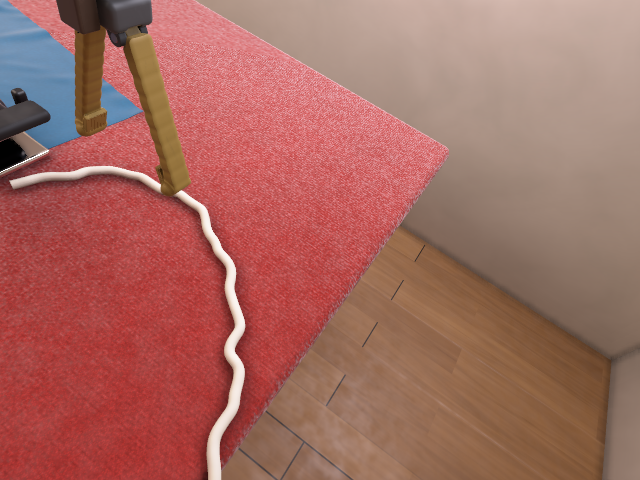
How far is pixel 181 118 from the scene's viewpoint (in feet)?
2.942

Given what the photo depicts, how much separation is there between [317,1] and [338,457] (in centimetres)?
159.0

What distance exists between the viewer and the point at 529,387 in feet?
5.016

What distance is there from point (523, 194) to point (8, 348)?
5.124 ft

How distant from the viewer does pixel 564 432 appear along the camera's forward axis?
57.02 inches

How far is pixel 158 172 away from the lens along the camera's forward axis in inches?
20.28

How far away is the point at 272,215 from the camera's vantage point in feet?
2.577

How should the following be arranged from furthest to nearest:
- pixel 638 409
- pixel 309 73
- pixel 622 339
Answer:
pixel 622 339, pixel 638 409, pixel 309 73

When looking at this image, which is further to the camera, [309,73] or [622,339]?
[622,339]

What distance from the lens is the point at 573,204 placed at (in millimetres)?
1413

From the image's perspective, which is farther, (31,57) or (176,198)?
(31,57)

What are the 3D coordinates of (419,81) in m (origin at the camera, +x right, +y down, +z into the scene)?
(0.367, -0.584, 1.449)

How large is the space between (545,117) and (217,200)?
1.130m

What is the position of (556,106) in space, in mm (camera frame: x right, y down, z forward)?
(759, -429, 1263)

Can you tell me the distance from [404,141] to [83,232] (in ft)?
2.574

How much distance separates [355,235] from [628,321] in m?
1.419

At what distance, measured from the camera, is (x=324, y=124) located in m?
1.019

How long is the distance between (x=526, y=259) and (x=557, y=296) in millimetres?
216

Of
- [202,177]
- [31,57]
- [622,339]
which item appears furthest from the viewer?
[622,339]

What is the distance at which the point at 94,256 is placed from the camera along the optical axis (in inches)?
25.14

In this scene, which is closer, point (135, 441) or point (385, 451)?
point (135, 441)

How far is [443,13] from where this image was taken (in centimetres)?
127.9

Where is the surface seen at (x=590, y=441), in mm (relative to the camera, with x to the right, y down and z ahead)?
(999, 744, 1452)
